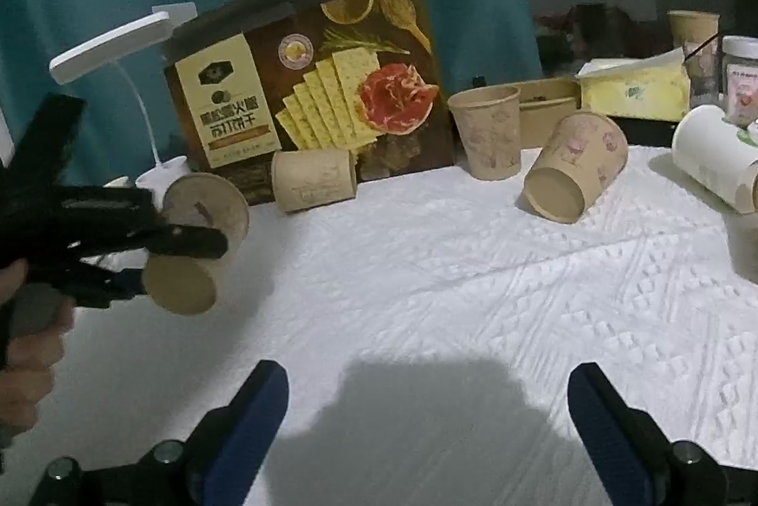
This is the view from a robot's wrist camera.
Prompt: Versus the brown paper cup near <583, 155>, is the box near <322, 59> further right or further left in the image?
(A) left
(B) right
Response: (A)

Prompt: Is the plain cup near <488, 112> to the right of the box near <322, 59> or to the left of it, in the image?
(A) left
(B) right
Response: (B)

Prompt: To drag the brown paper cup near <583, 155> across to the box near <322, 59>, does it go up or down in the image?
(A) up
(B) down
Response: (A)

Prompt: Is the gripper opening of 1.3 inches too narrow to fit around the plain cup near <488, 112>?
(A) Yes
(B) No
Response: (A)

